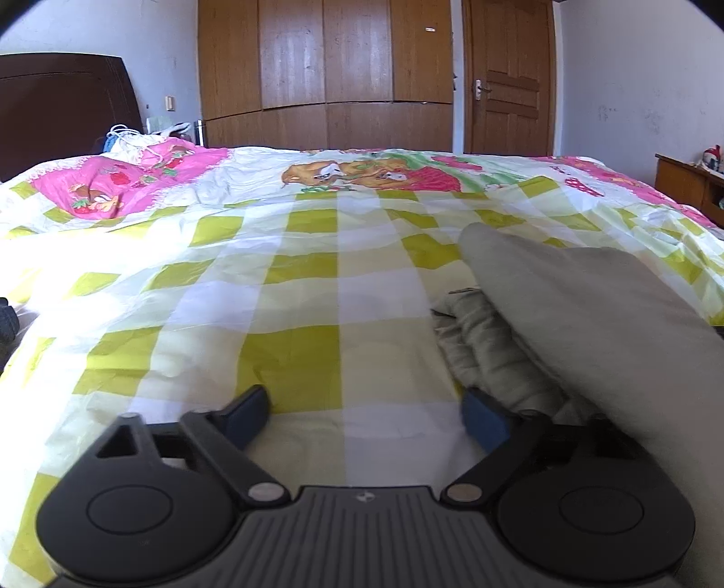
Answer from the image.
> Camera distance of point (276,555) in millimeters? No need to be exact. Answer in JSON.
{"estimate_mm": 43}
> Can you tell if point (467,88) is closer to the camera than point (286,350)? Answer in JSON.
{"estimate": false}
> Please tell me the depth of point (171,451) as seen from the camera. [millimeters] No need to be exact. Answer in JSON.
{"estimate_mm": 79}
> How far back is point (181,118) relative to point (245,188), as seen by the camera in millimeters? No need to be exact. Answer in JSON.
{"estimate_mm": 938}
